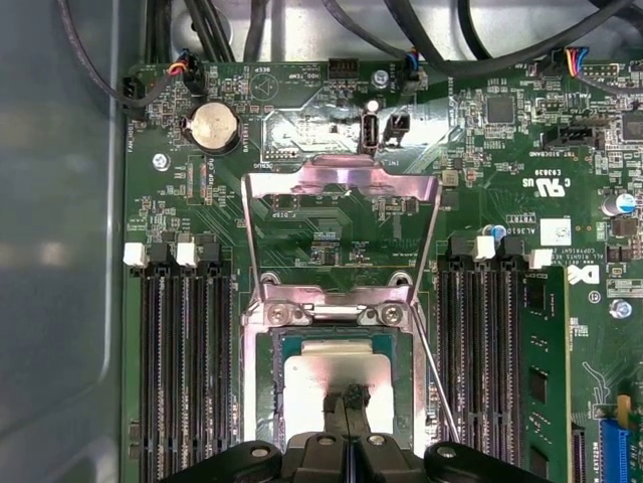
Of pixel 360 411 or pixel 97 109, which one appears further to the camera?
pixel 97 109

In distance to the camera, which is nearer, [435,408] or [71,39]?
[71,39]

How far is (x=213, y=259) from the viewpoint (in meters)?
0.152

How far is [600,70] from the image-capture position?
0.172 metres

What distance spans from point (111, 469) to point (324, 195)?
0.146 m

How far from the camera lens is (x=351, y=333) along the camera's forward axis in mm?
163

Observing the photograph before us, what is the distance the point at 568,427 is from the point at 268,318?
115mm

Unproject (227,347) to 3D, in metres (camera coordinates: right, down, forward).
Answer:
(-0.039, 0.042, 0.168)

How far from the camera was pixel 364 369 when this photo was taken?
15.9 cm

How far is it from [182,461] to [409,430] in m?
0.097

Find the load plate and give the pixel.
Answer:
(342,180)

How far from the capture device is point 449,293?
0.167 m

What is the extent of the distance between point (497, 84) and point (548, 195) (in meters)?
0.053

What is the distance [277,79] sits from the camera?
0.571ft

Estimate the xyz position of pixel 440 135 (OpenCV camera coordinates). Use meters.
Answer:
(0.052, -0.048, 0.172)

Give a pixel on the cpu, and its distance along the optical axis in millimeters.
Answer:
[306,386], 160 millimeters

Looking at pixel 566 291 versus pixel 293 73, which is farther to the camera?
pixel 293 73

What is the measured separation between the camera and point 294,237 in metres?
0.171

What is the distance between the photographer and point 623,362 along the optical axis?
16.7 centimetres
